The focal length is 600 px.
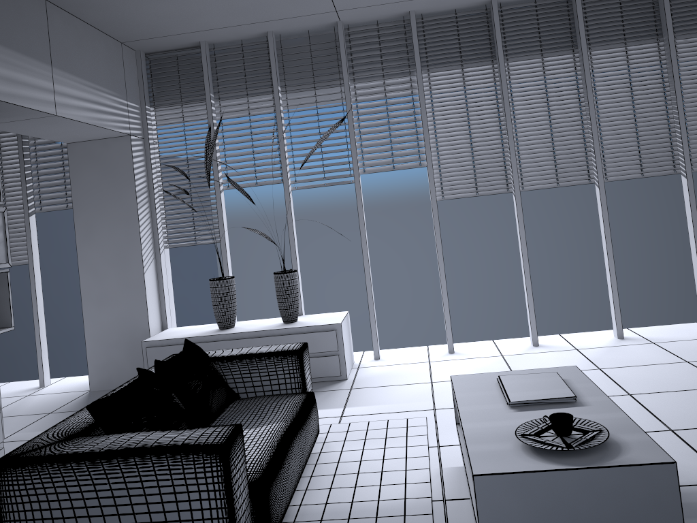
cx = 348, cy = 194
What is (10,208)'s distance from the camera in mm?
5903

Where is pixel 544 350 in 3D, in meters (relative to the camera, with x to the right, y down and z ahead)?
(1.63, 1.30, 5.00)

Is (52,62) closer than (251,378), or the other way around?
(251,378)

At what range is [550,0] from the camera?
5.37 m

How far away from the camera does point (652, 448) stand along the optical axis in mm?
2046

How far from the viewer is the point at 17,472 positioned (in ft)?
7.10

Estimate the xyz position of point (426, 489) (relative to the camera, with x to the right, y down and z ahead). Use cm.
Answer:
(36, 135, 275)

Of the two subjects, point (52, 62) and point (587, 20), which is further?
point (587, 20)

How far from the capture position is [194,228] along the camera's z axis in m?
5.67

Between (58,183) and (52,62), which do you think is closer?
(52,62)

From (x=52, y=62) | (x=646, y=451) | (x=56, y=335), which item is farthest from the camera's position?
(x=56, y=335)

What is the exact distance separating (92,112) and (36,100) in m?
0.71

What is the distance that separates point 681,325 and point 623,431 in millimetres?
3705

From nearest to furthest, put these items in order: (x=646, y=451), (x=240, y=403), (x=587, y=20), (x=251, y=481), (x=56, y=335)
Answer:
1. (x=646, y=451)
2. (x=251, y=481)
3. (x=240, y=403)
4. (x=587, y=20)
5. (x=56, y=335)

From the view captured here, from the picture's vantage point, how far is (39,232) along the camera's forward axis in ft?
38.1

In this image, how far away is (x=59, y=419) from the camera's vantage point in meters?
4.56

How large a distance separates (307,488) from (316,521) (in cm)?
34

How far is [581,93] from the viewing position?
5298 mm

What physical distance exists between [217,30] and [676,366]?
450 cm

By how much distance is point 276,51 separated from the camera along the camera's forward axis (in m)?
5.82

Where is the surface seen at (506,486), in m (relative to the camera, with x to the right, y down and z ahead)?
(0.52, 0.96, 1.98)

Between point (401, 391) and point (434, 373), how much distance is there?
466 mm

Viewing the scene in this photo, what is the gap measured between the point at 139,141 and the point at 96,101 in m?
0.76
